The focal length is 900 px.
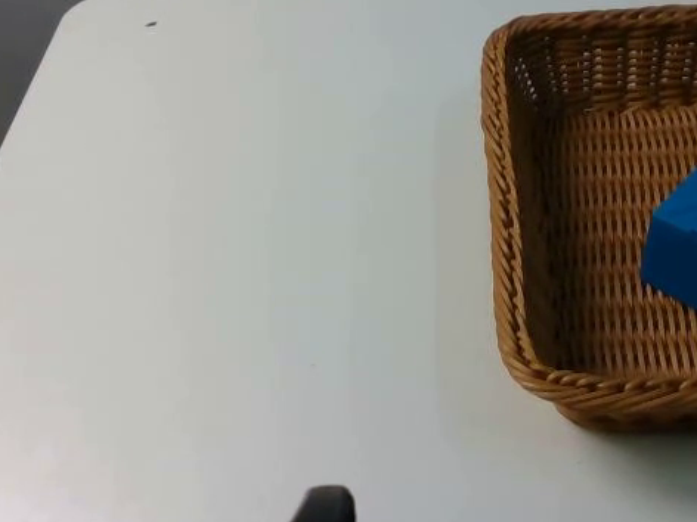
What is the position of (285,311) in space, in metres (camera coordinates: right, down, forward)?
(-0.037, 0.030, 0.542)

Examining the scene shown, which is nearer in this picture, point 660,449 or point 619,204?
point 660,449

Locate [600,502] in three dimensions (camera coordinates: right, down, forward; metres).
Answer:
(0.122, 0.117, 0.431)

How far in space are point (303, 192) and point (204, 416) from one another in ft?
0.599

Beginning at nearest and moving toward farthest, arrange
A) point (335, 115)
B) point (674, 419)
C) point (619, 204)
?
point (674, 419)
point (619, 204)
point (335, 115)

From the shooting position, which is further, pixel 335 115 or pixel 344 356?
pixel 335 115

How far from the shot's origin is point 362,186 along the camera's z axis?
61.1 cm

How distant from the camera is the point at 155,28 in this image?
0.781 m

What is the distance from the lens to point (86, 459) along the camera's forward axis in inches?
19.19

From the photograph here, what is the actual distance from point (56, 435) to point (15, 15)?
605mm

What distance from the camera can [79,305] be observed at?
56.7 cm

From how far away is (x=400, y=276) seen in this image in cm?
54.9

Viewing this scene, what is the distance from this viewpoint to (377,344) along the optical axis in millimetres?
516

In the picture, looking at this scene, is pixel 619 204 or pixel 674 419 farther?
pixel 619 204

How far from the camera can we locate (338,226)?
587 mm

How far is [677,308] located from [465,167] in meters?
0.180

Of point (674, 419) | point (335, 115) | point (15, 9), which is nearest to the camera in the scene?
point (674, 419)

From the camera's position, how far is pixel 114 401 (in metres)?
0.512

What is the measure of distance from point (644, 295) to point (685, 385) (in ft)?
0.357

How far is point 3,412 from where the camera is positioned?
51.7cm

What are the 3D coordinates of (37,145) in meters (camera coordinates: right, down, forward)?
(-0.227, -0.085, 0.686)

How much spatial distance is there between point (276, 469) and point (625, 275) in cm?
22.5

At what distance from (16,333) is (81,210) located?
0.108 metres
